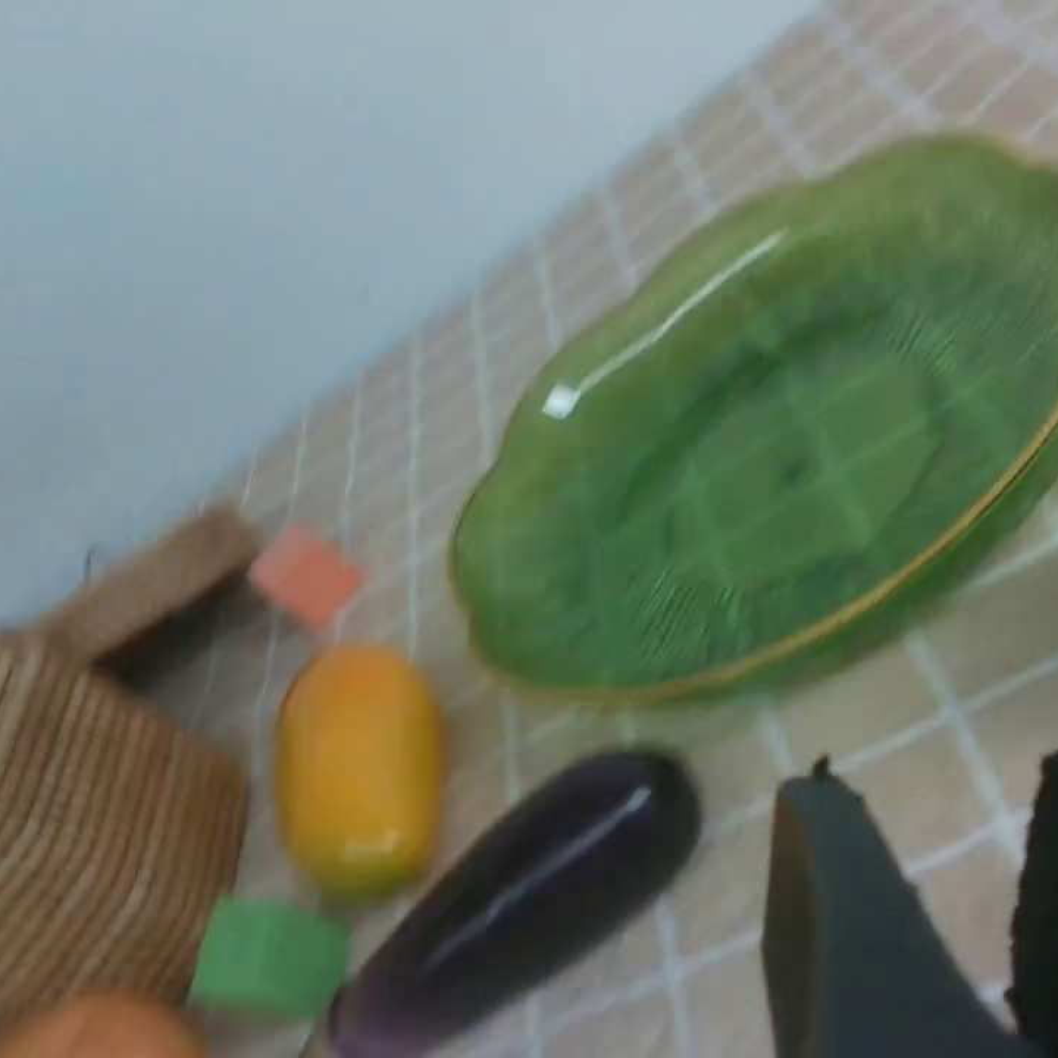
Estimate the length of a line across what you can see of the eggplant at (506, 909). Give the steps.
Actual size: about 4.2 cm
Edge pixels: (461, 855), (559, 972)
Apparent size = sqrt((559 - 461)^2 + (972 - 855)^2) = 153 px
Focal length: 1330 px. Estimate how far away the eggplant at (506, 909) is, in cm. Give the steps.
Distance from the camera = focal length * actual size / apparent size = 1330 * 4.2 / 153 = 36.5 cm
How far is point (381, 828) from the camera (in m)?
0.431
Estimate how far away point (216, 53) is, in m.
0.719
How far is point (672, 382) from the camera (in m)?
0.521
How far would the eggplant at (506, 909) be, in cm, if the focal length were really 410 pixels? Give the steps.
Distance from the camera = focal length * actual size / apparent size = 410 * 4.2 / 153 = 11.3 cm
